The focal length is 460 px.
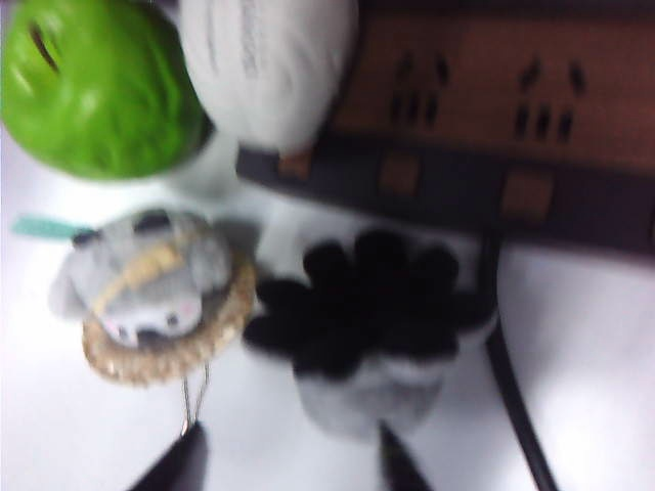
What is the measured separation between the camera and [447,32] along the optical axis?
0.16 metres

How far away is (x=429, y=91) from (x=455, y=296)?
71mm

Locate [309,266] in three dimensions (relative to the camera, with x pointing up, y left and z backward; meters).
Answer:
(-0.009, 0.010, -0.191)

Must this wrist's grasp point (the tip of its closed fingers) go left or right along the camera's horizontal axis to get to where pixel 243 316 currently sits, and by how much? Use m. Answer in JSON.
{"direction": "left", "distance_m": 0.028}

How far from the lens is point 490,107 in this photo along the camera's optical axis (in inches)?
6.05

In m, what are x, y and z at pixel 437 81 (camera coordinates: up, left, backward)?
(0.056, -0.036, -0.161)

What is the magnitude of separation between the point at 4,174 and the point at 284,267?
0.643 feet

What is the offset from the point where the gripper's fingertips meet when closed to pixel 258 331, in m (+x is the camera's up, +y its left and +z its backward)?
(0.010, 0.014, -0.046)

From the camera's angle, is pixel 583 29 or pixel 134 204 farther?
pixel 134 204

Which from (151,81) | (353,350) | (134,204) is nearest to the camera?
(353,350)

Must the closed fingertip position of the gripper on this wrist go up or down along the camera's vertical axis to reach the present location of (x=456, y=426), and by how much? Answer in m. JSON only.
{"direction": "down", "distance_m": 0.036}

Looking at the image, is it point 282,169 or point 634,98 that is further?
point 282,169

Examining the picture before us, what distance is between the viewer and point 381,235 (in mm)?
193

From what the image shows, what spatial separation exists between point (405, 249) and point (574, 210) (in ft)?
0.22

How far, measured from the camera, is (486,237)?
176 millimetres

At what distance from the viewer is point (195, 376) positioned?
0.23 m

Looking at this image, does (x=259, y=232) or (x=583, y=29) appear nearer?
(x=583, y=29)

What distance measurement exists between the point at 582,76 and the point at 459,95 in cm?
3.7

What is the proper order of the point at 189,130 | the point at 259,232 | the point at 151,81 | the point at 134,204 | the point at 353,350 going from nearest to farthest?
the point at 353,350, the point at 151,81, the point at 189,130, the point at 259,232, the point at 134,204

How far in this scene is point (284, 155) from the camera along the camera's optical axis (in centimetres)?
18.1

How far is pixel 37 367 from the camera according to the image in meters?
0.27

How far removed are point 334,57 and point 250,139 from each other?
0.04 metres

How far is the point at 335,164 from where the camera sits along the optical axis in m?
0.17

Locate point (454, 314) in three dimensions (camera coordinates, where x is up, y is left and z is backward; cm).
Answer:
(-2.1, -3.6, -13.7)

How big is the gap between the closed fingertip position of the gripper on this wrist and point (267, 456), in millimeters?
136

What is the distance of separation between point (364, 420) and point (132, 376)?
0.10 m

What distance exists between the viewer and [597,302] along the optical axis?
0.565ft
